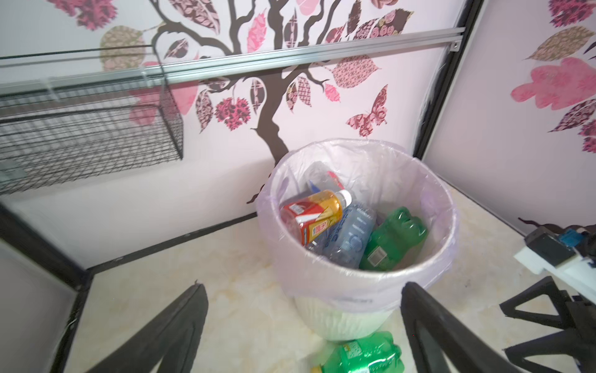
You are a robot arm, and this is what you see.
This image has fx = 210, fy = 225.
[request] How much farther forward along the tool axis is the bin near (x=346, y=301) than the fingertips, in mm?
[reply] 108 mm.
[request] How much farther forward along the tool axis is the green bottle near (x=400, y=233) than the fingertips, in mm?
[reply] 199 mm.
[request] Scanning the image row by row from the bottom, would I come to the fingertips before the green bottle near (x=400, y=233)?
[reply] Yes.
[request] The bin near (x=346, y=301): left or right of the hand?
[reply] Right.
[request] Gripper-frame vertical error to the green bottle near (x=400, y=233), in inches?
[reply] 5.5 in down.
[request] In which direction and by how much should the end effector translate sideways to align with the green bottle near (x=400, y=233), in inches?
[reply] 6.4 in to the right.
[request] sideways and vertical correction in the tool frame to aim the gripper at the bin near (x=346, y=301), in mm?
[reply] 59 mm to the right and 161 mm down.
